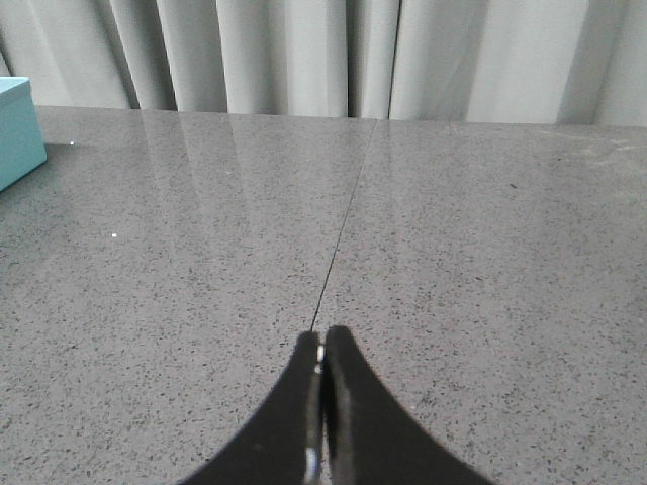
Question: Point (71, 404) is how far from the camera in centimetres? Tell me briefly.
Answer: Approximately 31.8 cm.

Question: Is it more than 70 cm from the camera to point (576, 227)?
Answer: no

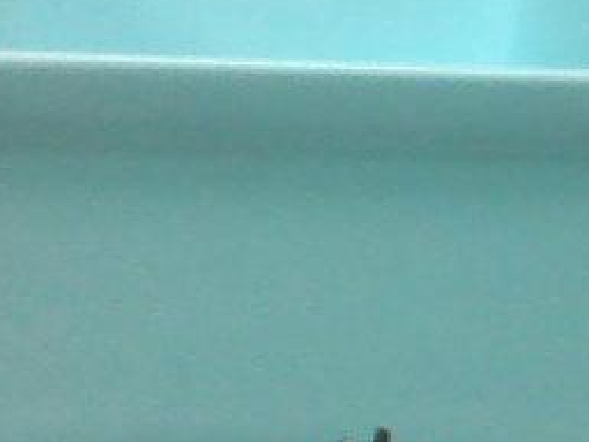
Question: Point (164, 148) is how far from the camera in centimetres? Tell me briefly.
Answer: Approximately 17.9 cm.

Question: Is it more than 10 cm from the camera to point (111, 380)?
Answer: yes

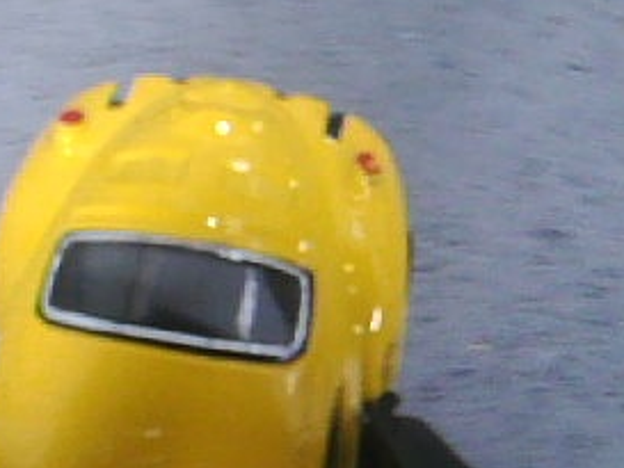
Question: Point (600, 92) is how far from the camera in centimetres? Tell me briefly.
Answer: Approximately 29.4 cm.

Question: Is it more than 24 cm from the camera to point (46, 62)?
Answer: yes

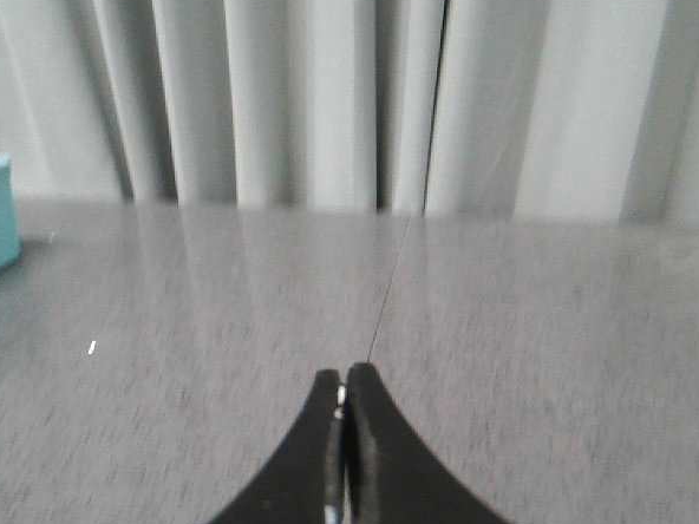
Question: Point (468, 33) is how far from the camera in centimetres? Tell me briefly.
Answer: Approximately 59.8 cm.

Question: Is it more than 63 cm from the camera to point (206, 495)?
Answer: no

